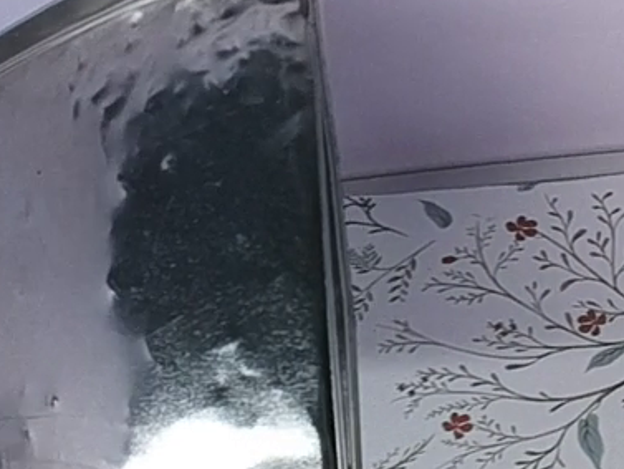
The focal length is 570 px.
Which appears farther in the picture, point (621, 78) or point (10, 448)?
point (621, 78)

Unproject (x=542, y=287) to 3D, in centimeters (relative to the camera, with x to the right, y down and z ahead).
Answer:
(12.8, 3.0, 29.7)

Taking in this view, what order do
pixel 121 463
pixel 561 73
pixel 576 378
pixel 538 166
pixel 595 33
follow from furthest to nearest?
pixel 538 166 → pixel 561 73 → pixel 595 33 → pixel 576 378 → pixel 121 463

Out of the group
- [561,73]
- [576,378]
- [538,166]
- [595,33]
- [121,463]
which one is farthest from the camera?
[538,166]

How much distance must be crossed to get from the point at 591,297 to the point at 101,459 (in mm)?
258

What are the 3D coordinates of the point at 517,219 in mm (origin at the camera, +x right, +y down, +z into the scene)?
(125, -9, 329)

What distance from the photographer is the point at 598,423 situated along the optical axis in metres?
0.240

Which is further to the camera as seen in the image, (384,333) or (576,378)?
(384,333)

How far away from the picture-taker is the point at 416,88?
0.341 m

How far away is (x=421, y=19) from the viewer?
11.85 inches

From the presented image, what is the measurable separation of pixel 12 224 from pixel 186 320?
0.081 metres

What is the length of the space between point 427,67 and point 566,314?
0.166 m

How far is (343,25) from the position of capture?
31.6 centimetres

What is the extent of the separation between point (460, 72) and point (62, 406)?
28.4 centimetres

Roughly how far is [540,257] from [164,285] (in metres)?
0.244

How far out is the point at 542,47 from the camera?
296 mm

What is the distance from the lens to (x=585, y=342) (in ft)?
0.879

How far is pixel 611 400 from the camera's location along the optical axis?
9.60 inches

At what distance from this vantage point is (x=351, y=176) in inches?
16.24

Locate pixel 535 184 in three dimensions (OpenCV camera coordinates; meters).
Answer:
(0.142, -0.032, 0.339)

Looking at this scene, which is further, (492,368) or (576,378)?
(492,368)

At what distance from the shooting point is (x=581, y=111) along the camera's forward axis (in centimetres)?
32.5

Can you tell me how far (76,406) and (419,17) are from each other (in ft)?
0.871
